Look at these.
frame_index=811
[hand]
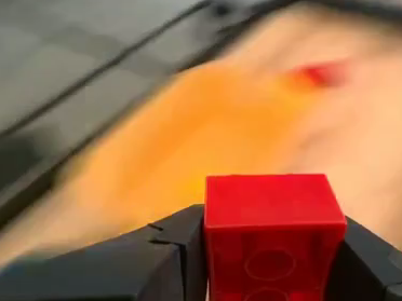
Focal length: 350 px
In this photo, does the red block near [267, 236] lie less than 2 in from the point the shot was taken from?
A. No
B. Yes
A. No
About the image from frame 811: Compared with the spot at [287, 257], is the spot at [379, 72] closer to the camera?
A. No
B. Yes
A. No
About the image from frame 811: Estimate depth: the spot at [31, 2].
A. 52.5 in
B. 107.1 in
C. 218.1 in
B. 107.1 in
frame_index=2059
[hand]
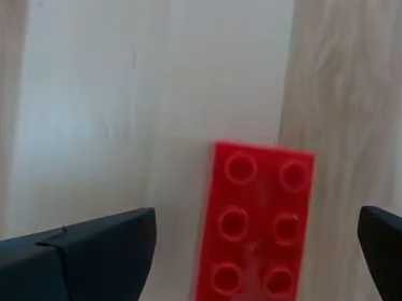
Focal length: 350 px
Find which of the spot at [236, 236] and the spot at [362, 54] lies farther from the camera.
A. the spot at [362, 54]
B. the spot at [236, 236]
A. the spot at [362, 54]
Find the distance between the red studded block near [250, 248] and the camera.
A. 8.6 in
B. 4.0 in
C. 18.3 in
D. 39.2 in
B. 4.0 in
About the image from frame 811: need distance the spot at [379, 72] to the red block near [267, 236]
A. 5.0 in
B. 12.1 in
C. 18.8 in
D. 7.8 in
C. 18.8 in
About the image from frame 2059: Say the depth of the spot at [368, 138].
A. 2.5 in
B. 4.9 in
B. 4.9 in
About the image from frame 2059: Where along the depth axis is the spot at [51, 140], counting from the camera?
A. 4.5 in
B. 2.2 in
A. 4.5 in
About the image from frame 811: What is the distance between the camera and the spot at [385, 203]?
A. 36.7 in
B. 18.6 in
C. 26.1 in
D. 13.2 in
D. 13.2 in
